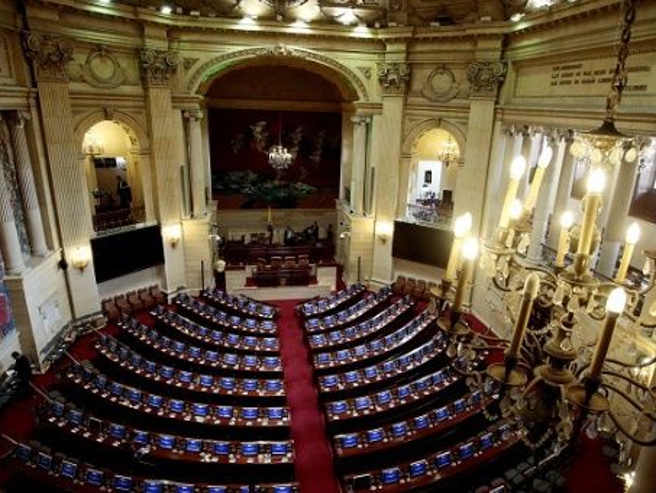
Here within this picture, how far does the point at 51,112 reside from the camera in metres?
11.7

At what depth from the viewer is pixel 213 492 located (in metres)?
7.13

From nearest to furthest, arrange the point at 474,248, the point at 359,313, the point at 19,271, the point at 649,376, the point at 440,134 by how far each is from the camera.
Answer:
the point at 474,248 < the point at 649,376 < the point at 19,271 < the point at 359,313 < the point at 440,134

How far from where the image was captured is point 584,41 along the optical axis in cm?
1002

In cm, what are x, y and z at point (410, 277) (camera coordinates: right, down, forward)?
(298, 112, 1661)

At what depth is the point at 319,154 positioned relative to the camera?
20.2 metres

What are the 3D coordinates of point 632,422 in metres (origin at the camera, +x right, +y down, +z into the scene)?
(6.06, 3.50, 9.11)

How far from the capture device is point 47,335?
38.5 feet

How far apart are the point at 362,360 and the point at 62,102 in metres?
9.90

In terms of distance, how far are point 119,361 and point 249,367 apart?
2824 mm

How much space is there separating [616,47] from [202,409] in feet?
35.5

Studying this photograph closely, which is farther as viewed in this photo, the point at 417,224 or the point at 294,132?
the point at 294,132

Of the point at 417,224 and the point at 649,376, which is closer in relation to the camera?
the point at 649,376

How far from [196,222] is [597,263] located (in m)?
11.7

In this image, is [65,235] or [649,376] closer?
[649,376]

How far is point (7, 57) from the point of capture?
35.1 ft

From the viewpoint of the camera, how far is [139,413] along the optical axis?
873cm

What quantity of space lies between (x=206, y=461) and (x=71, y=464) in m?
2.00

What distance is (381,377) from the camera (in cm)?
1019

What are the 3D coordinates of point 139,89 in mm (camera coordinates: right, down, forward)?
(-5505, -4603, 13622)

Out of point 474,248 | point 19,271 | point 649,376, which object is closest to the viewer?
point 474,248

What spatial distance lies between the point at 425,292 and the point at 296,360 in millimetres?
5620

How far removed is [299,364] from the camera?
11903 millimetres
